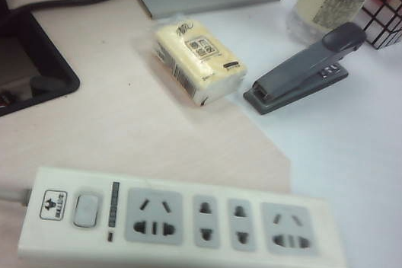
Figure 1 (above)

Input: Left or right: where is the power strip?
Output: left
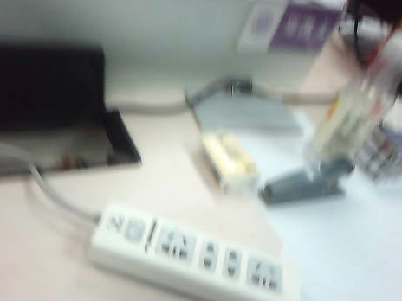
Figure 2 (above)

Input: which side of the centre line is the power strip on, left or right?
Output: left
